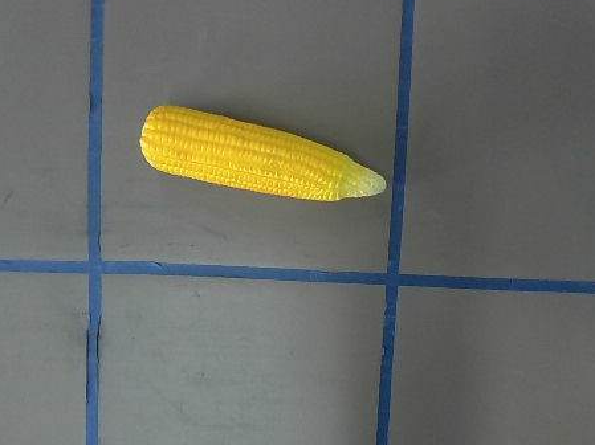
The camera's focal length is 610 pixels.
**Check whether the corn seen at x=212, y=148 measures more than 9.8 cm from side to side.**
Nope.

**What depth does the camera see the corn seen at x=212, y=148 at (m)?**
Approx. 0.441 m.

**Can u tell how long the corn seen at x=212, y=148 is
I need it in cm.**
Approx. 18.2 cm.

